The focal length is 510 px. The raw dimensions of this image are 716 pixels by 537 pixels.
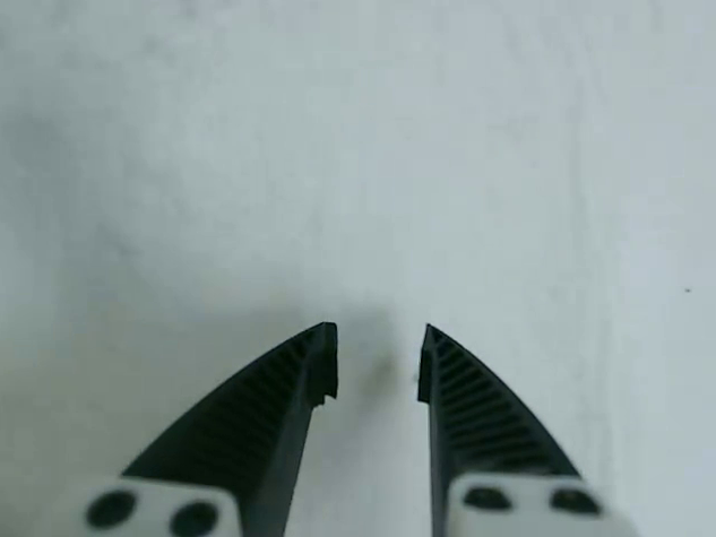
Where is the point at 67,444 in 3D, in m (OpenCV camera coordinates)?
(-0.076, 0.046, 0.136)

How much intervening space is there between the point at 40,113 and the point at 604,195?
0.161 meters

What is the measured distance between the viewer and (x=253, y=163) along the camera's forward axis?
146 mm

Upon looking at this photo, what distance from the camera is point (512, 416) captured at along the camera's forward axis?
0.314ft

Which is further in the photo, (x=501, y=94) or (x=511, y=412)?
(x=501, y=94)

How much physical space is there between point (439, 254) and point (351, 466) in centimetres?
6.2

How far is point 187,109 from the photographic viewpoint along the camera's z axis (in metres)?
0.145

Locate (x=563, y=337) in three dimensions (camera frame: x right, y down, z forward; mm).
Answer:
(57, 19, 140)

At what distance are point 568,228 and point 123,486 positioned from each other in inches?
4.85

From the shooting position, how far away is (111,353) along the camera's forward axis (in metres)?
0.140

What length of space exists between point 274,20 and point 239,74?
0.74 inches

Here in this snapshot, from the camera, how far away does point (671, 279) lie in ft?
0.467

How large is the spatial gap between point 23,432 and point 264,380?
7.5cm

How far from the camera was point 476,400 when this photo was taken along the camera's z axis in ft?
0.331

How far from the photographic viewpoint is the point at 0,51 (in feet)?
0.480

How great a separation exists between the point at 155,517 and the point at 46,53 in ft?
0.443

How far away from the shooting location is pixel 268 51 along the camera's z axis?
14.7 centimetres

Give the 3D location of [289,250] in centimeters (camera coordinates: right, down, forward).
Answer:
(-1.9, -0.5, 14.2)

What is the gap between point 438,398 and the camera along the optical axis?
10.4cm

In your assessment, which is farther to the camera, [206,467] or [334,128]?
[334,128]

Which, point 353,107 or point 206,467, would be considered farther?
point 353,107
